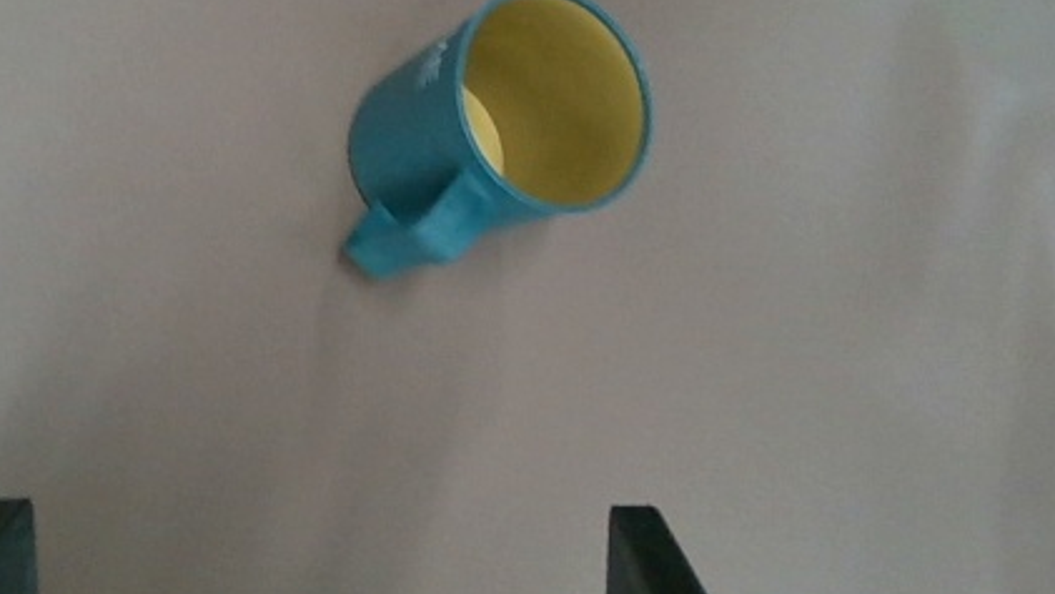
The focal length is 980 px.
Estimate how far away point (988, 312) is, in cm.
56.6
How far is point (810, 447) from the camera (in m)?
0.48
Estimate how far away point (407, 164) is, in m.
0.36
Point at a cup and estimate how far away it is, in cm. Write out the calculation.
Position in the image: (514, 121)
Endpoints: (351, 172), (640, 66)
Span in the image = √((640 − 351)² + (172 − 66)²) = 308 px
True span ≈ 12.0 cm
Distance = focal length × true span ÷ span in the image = 980 × 12.0 ÷ 308 = 38.2 cm
